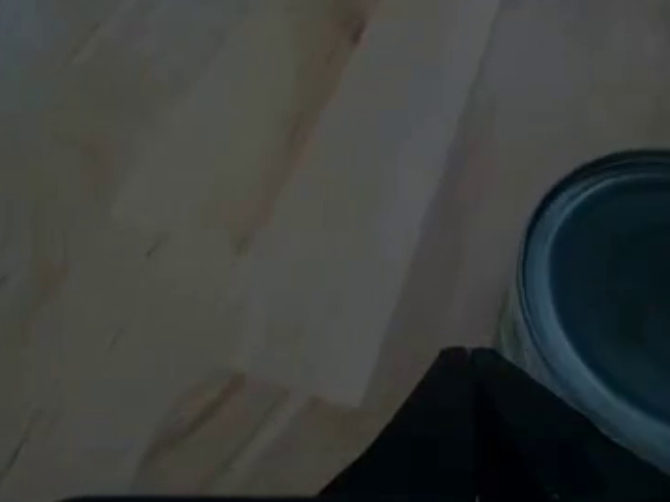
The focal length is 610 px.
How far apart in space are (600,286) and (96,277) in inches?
5.37

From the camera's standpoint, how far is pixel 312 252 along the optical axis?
0.593 feet

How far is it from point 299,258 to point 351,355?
3.5cm

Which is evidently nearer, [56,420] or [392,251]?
[56,420]

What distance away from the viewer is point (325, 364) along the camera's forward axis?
0.16 metres

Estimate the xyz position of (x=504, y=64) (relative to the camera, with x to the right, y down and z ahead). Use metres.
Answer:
(0.064, -0.070, 0.223)

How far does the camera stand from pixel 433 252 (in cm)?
17.9

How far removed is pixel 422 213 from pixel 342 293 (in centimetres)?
3.7

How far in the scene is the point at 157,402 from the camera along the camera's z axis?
15.9cm

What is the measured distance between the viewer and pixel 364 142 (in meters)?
0.20

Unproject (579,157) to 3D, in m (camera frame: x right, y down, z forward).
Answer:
(0.083, -0.032, 0.196)

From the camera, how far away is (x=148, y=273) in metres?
0.18

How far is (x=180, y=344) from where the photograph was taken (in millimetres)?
167

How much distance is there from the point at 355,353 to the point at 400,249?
0.04 m

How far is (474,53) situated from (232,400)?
15.4 centimetres

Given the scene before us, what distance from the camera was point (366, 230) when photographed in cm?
18.5

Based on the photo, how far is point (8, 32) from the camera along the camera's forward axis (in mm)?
240

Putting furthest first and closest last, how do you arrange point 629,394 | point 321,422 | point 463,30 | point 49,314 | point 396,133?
point 463,30
point 396,133
point 49,314
point 321,422
point 629,394

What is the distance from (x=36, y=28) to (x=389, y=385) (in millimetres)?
190

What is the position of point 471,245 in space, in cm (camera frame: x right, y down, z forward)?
(4.1, -0.2, 18.0)

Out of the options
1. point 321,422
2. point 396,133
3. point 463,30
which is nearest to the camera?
point 321,422

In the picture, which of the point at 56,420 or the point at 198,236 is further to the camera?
the point at 198,236
